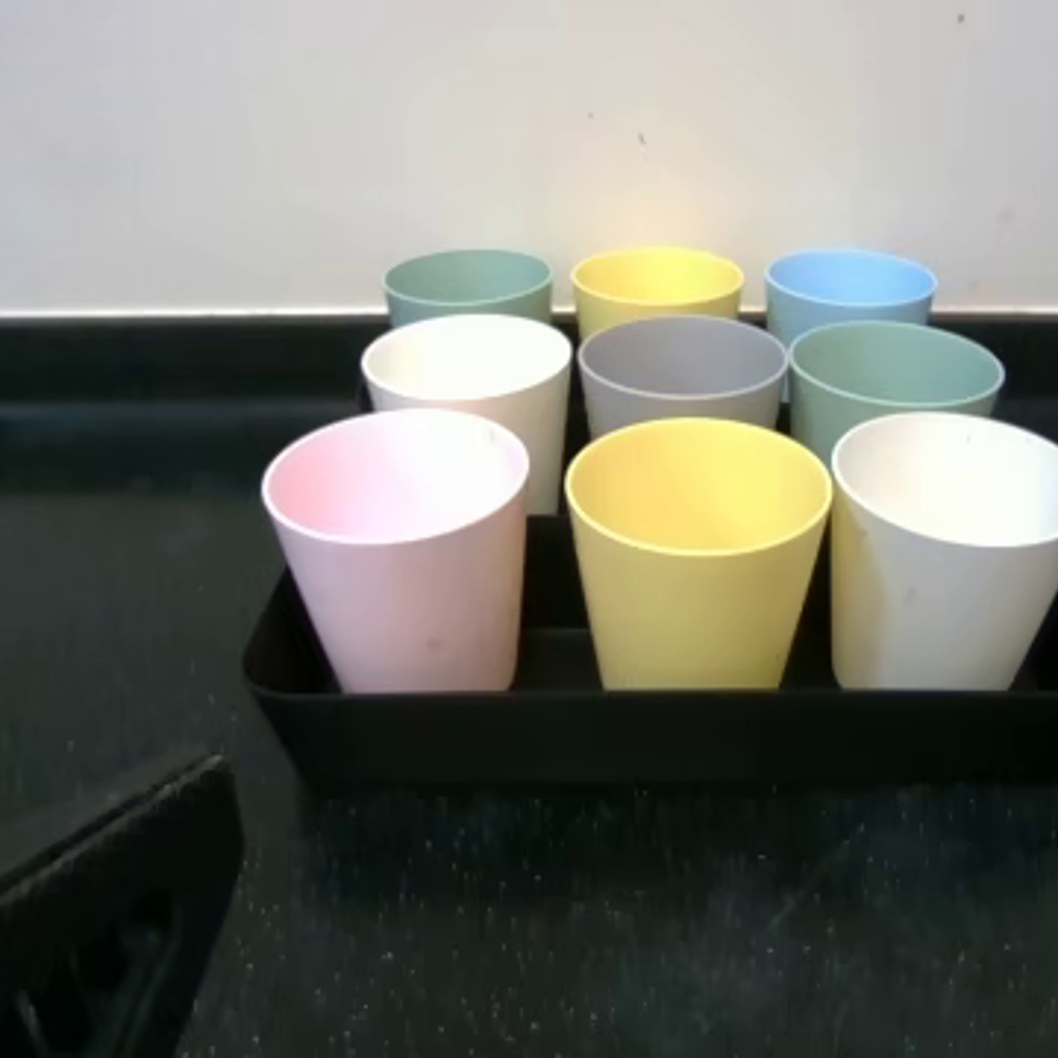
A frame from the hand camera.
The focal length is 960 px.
### I'm wondering how far the pink cup at column 398, row 486 is from the white cup at column 965, row 495. (Unit: mm) Tell me briefly.
I get 180 millimetres.

### How far is the yellow cup at column 697, row 495 from where the picture was taken in mm? Tell me briefly.
It's about 298 millimetres away.

### Tell me if the yellow cup at column 697, row 495 would slide into a 50 millimetres opening without touching the sides.
No

### Give me the range from the camera to the white cup at column 965, row 495. (Unit: mm) Tell me briefly.
300 millimetres, roughly.

